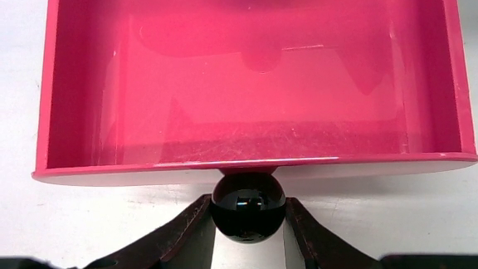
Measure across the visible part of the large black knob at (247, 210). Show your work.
Real span ~ 2.8 cm
Opposite edges: (247, 173), (247, 242)
Span in pixels = 242 - 173 = 69 px
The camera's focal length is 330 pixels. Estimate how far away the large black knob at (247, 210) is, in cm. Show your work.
Depth = focal length * real span / span in pixels = 330 * 2.8 / 69 = 13.4 cm
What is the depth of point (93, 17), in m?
0.169
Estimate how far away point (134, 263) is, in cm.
7.3
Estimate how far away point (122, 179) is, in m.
0.145
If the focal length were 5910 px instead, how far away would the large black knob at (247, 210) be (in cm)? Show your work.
Depth = focal length * real span / span in pixels = 5910 * 2.8 / 69 = 239.8 cm
